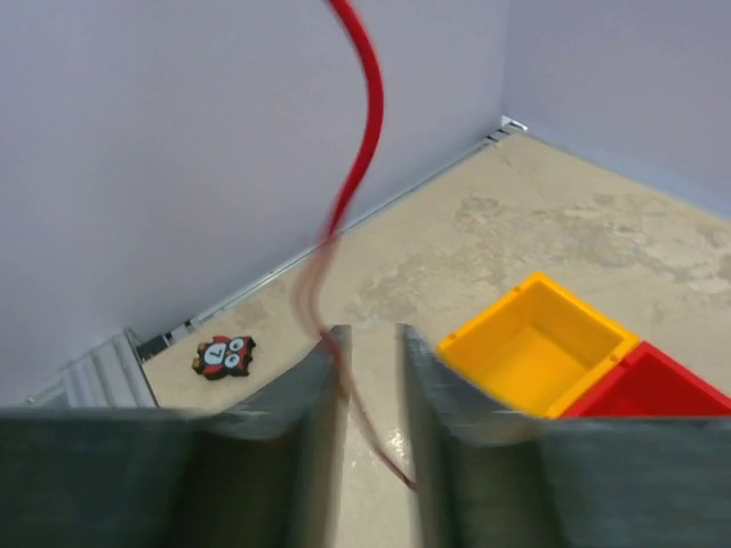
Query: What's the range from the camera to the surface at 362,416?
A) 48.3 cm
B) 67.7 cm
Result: A)
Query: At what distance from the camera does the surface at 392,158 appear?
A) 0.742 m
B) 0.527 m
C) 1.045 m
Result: A)
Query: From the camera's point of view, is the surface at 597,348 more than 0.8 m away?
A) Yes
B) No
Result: B)
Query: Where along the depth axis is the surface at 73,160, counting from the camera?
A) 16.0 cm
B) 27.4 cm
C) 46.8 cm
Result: C)
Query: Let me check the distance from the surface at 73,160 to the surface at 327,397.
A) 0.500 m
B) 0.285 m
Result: A)
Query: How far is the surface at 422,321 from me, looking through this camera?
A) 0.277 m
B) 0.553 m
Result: B)
